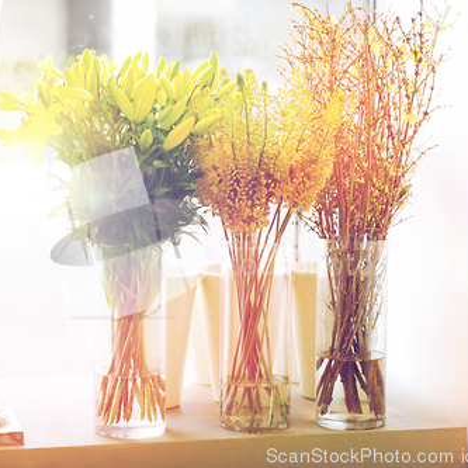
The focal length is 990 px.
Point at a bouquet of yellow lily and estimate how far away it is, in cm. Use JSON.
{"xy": [124, 194], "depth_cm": 196.2}
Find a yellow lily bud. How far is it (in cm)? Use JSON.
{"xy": [145, 101], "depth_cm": 194.0}
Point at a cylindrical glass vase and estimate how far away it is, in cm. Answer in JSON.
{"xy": [255, 335], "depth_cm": 207.6}
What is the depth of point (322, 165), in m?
1.988
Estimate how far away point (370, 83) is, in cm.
211.6
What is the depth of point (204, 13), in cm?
261.6
